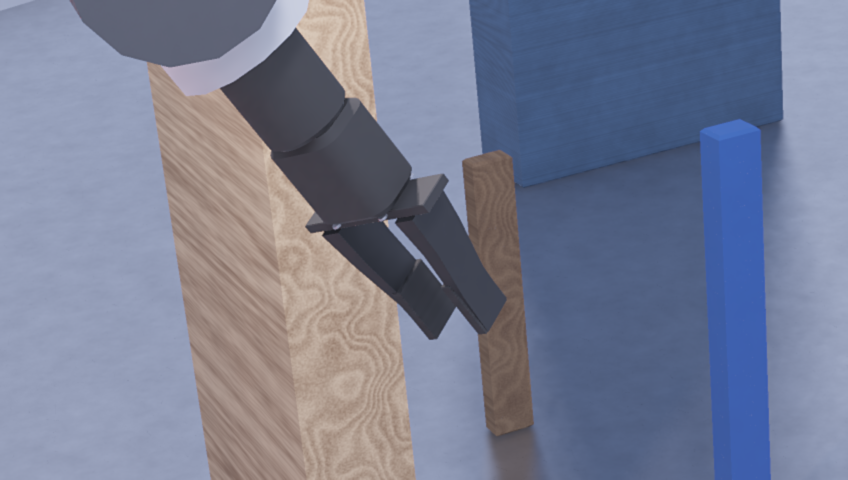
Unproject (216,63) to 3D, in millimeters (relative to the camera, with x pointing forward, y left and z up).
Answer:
(938, 97, 83)

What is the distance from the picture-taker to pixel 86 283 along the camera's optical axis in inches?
136.15

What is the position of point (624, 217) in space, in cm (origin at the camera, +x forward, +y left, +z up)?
(350.6, -35.1, 3.9)

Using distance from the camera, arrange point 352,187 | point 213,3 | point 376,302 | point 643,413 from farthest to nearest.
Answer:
point 643,413 > point 376,302 > point 352,187 > point 213,3

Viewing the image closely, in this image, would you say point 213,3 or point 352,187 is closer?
point 213,3

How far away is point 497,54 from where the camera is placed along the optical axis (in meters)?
3.635

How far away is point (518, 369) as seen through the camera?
9.140ft

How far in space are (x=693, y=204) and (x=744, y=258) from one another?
1278mm

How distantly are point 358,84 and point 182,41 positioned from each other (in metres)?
0.959

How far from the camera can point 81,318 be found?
3323 mm

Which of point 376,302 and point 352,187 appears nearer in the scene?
point 352,187

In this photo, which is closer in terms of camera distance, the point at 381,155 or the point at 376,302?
the point at 381,155

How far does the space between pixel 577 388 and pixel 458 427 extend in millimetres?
197

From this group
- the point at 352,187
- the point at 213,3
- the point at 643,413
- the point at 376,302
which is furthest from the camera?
the point at 643,413

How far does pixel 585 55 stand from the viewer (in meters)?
3.642

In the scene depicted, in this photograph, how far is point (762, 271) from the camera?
2.279m

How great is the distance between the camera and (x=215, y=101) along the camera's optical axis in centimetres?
194.8

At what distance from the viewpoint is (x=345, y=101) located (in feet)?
3.258

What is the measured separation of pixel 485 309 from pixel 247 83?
18.0 centimetres

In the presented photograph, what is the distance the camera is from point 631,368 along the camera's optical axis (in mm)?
2967

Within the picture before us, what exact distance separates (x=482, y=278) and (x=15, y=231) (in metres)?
2.790

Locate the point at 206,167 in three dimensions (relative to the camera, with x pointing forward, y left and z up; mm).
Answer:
(2035, 221, 74)

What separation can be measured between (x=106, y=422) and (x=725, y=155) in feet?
3.813
